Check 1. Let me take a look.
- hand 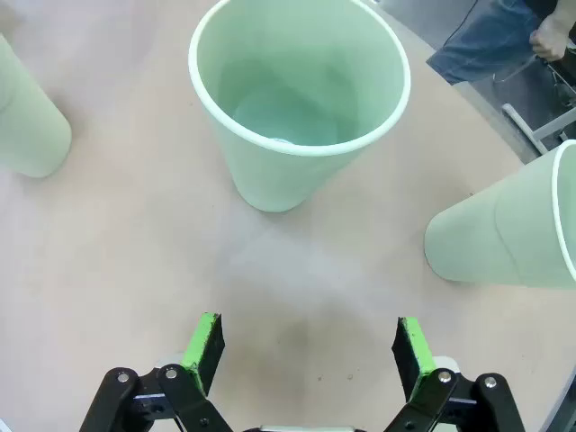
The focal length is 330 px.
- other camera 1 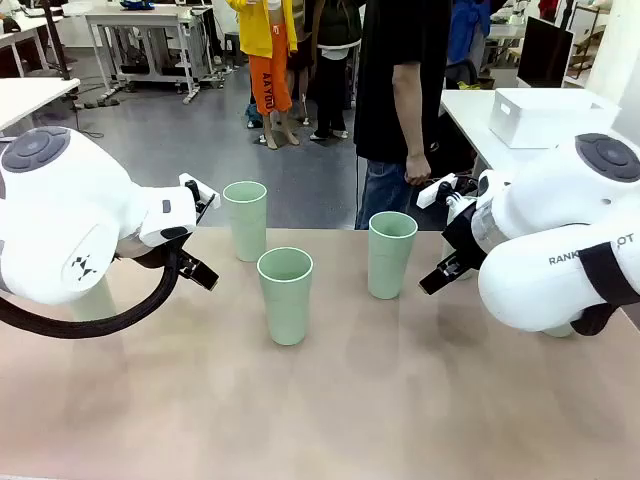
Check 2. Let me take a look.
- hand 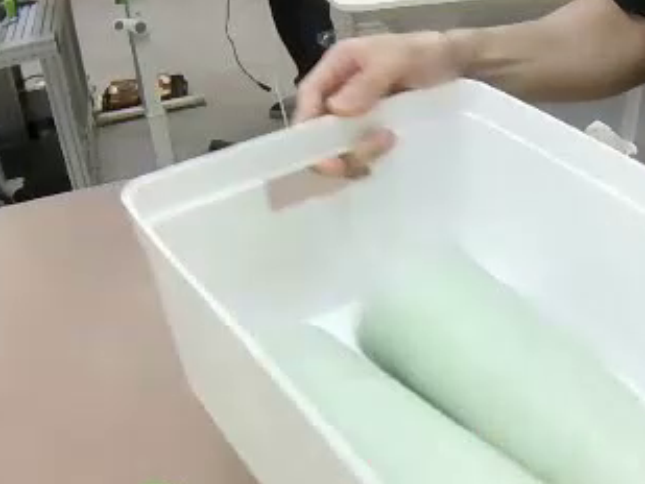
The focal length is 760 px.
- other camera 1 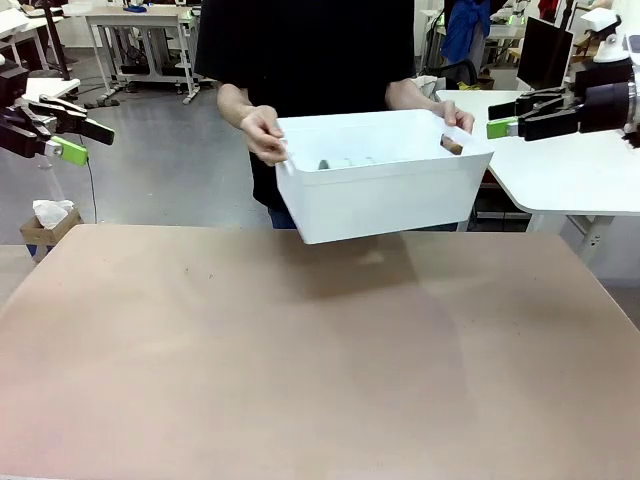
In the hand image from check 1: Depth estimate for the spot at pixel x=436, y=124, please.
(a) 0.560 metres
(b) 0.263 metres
b
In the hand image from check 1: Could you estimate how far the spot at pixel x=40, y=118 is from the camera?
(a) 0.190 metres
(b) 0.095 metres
a
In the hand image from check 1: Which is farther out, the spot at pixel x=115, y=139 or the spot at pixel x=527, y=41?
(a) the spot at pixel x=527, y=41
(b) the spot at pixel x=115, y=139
a
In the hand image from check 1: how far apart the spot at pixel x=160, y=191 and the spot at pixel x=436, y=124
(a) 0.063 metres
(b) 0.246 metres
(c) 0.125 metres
b
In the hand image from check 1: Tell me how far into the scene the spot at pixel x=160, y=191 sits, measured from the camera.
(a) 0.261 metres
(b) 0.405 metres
a
